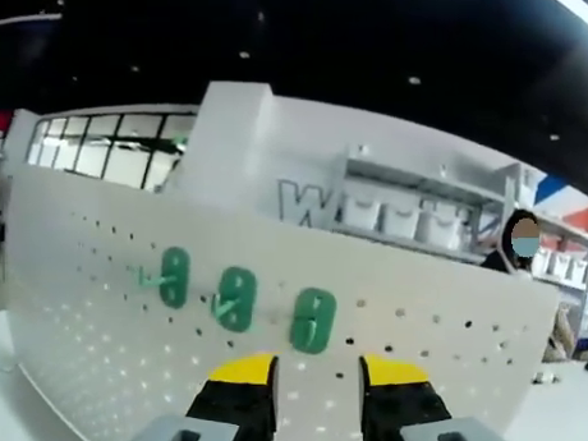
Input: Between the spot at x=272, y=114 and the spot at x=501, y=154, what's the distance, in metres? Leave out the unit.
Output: 2.621
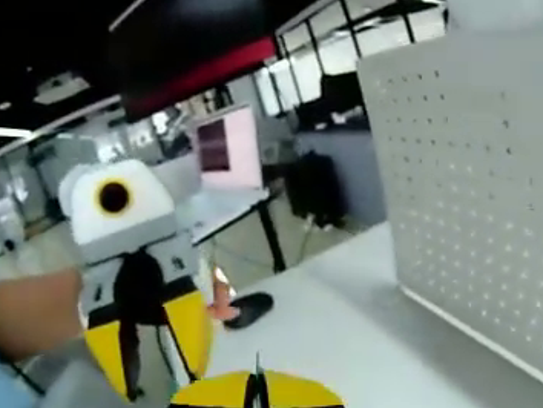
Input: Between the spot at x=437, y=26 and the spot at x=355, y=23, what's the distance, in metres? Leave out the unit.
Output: 1.410
